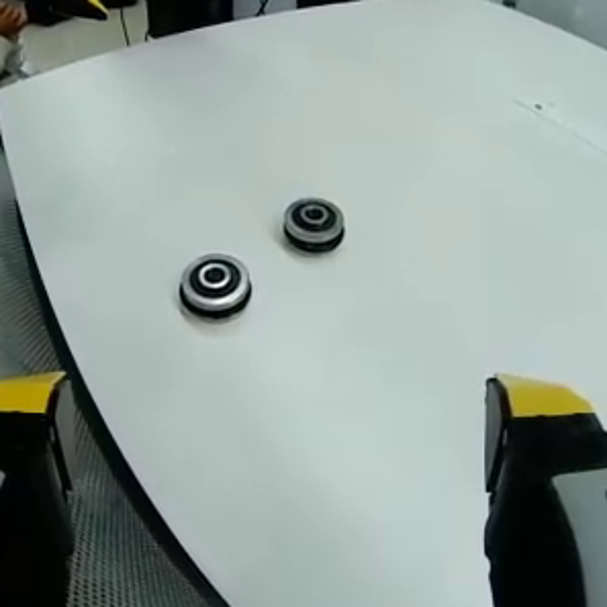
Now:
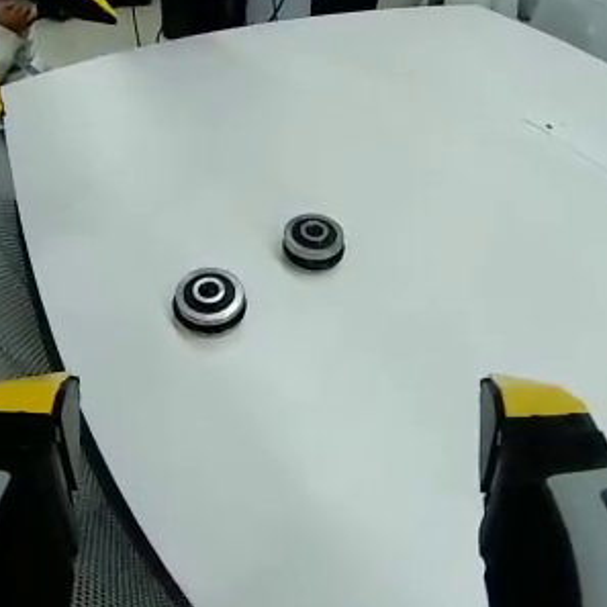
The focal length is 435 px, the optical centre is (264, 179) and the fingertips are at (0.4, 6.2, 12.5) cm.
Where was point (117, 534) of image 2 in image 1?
[135, 529]
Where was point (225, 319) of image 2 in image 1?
[231, 304]
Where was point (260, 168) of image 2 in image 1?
[256, 157]
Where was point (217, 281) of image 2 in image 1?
[222, 266]
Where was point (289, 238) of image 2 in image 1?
[289, 221]
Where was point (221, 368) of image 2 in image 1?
[227, 355]
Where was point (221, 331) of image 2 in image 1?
[227, 316]
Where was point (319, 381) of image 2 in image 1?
[326, 362]
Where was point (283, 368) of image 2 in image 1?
[287, 355]
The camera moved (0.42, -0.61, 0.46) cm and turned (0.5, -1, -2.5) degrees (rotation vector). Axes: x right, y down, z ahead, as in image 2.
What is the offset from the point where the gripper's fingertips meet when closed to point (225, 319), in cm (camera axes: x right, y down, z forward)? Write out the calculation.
Same point in image 1: (231, 304)
Lens distortion: too large to triangulate
Depth by eye: about 23.9 cm
Right of the camera: about -2.2 cm
Down from the camera: about 8.0 cm
Offset = (right, down, depth) - fingertips = (-2.2, 8.0, 23.9) - (0.4, 6.2, 12.5) = (-2.6, 1.8, 11.4) cm
Between the fingers? no
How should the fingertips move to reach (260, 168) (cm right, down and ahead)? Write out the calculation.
Same point in image 1: (256, 157)
Lens distortion: small
Corrected for the turn = (256, 157) rotated by (-0.5, 1, 2.5) degrees = (264, 161)
Disparity in y = 161 - 168 = -7 px, too small to triangulate
Depth by eye: about 38.3 cm
Right of the camera = (x - centre x) * depth / focal length = (260 - 264) * 38.3 / 435 = -0.4 cm
Down from the camera = (y - centre y) * depth / focal length = (168 - 179) * 38.3 / 435 = -1.0 cm
Offset = (right, down, depth) - fingertips = (-0.4, -1.0, 38.3) - (0.4, 6.2, 12.5) = (-0.8, -7.2, 25.8) cm
Between the fingers? no
